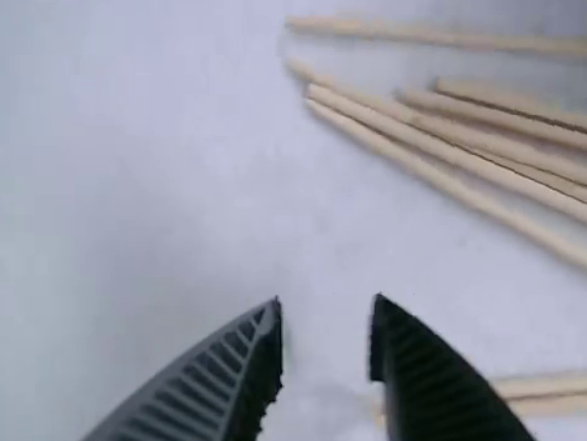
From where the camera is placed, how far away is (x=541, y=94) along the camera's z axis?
196 millimetres

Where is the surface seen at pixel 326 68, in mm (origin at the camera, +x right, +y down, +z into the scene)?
(14, -62, 229)

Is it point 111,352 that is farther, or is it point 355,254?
point 111,352

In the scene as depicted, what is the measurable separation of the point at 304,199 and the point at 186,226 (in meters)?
0.058

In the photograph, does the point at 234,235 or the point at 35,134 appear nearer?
the point at 234,235

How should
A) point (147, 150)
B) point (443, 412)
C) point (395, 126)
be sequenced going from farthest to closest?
point (147, 150)
point (395, 126)
point (443, 412)

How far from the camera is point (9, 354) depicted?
300mm

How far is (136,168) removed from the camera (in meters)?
0.267

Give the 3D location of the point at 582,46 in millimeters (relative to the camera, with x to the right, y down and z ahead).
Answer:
(100, -60, 191)

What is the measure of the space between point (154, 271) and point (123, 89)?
8.8 centimetres

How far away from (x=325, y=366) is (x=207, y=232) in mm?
77

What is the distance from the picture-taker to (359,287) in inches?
8.76

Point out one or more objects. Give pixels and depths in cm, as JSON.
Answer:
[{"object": "loose wooden chopsticks", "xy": [516, 159], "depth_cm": 19.9}, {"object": "table", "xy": [90, 104], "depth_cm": 27.8}]

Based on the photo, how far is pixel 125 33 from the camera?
0.270 metres

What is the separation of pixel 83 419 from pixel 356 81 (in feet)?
0.673

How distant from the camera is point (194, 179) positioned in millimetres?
254

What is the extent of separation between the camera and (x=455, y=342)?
0.208 meters

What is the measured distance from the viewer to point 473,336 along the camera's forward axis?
20.5 cm
